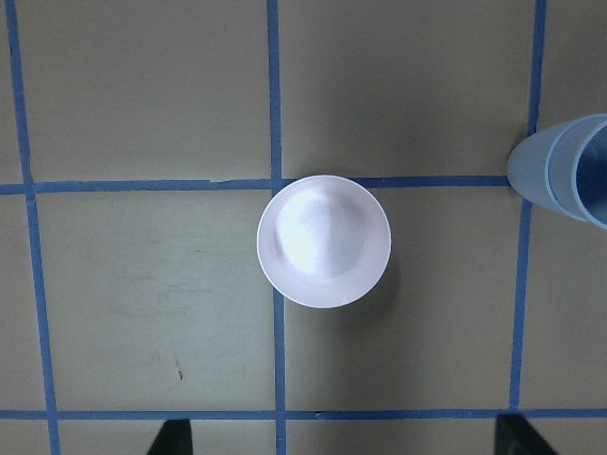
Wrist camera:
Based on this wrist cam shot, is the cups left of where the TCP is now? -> No
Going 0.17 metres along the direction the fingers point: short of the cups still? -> Yes
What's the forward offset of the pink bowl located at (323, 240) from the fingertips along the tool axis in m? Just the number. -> 0.327
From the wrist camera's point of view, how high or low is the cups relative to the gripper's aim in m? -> 0.092 up
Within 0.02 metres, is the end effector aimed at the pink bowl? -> No
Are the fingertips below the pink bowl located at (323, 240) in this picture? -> Yes
